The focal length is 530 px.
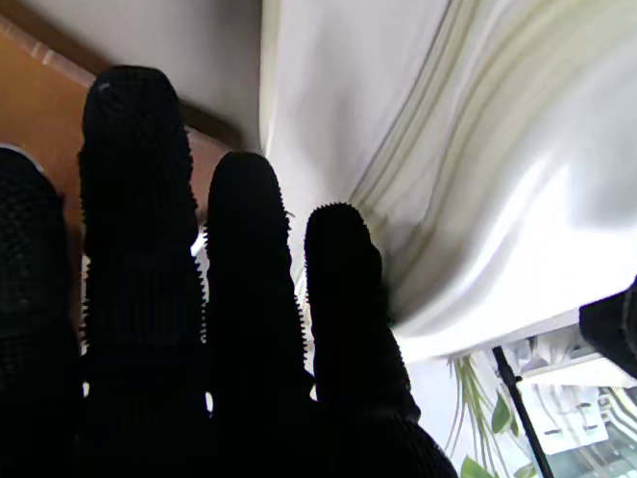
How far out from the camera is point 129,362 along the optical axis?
0.078 m

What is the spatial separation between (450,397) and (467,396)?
52mm

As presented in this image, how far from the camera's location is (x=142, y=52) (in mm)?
182

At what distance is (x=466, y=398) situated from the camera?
3.183ft

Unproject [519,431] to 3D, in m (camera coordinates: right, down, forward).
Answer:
(0.350, 0.344, 1.037)

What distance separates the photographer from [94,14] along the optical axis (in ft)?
0.529

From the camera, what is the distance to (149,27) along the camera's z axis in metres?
0.173

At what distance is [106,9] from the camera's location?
0.160 metres

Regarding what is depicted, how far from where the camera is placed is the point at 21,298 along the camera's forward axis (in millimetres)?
77

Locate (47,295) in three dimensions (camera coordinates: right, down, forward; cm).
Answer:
(-4.4, 0.9, 8.0)

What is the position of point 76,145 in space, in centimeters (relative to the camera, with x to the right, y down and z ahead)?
(-10.0, -3.9, 20.2)

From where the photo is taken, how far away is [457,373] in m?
0.990

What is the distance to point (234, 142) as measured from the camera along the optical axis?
24.3 centimetres
